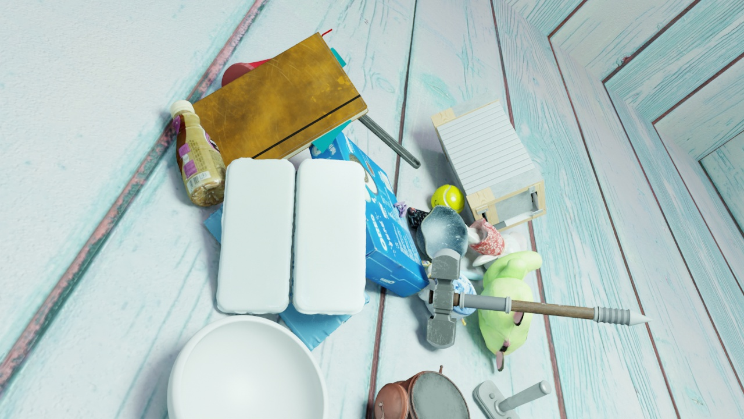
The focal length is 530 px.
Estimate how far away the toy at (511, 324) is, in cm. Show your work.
Edges: (519, 251), (498, 370)
Physical span ≈ 21.1 cm
Span in the image = √((519 - 498)² + (370 - 251)²) = 121 px
Depth = focal length × physical span / span in the image = 530 × 21.1 / 121 = 92.4 cm
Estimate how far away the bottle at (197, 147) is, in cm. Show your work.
Edges: (181, 100), (212, 205)
Physical span ≈ 15.6 cm
Span in the image = √((212 - 181)² + (205 - 100)²) = 109 px
Depth = focal length × physical span / span in the image = 530 × 15.6 / 109 = 75.9 cm
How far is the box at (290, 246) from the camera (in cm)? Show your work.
Edges: (308, 158), (309, 314)
Physical span ≈ 20.1 cm
Span in the image = √((309 - 308)² + (314 - 158)²) = 156 px
Depth = focal length × physical span / span in the image = 530 × 20.1 / 156 = 68.3 cm
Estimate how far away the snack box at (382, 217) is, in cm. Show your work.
Edges: (337, 136), (410, 296)
Physical span ≈ 27.7 cm
Span in the image = √((410 - 337)² + (296 - 136)²) = 176 px
Depth = focal length × physical span / span in the image = 530 × 27.7 / 176 = 83.4 cm
